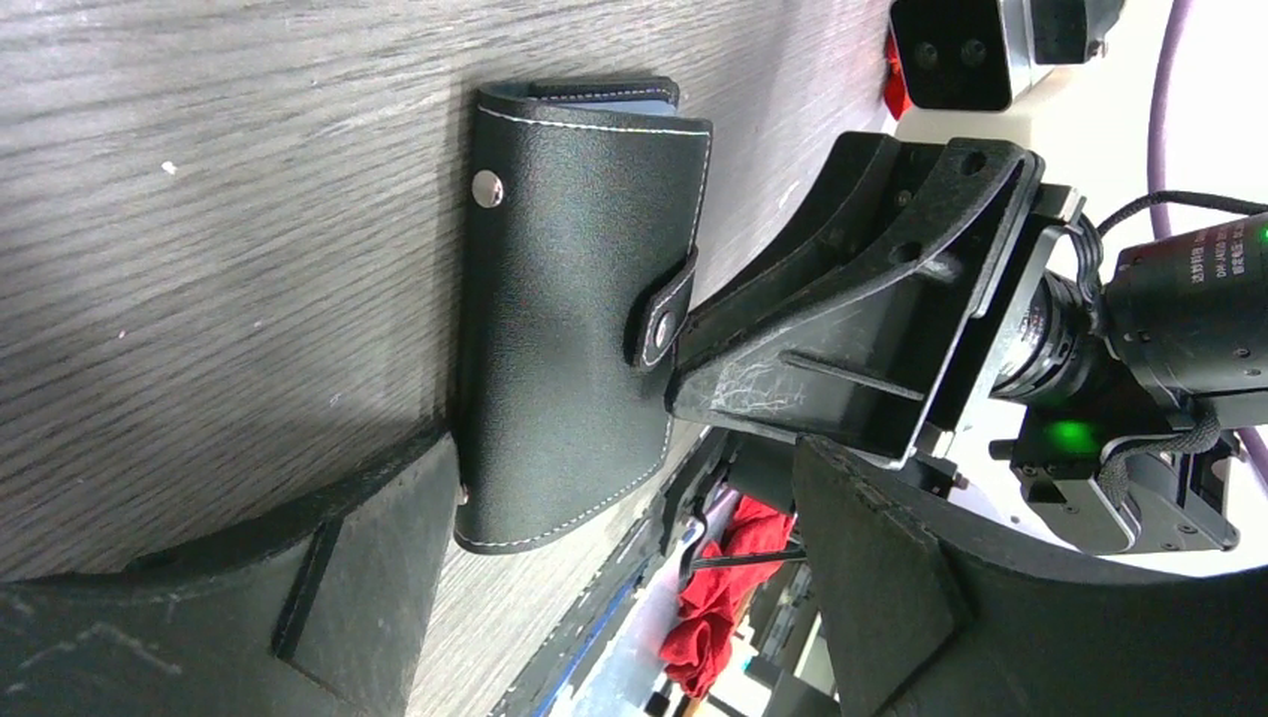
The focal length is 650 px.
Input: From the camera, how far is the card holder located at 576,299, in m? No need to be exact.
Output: I'd estimate 0.14 m.
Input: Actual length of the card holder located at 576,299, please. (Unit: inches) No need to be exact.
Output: I'd say 5 in.
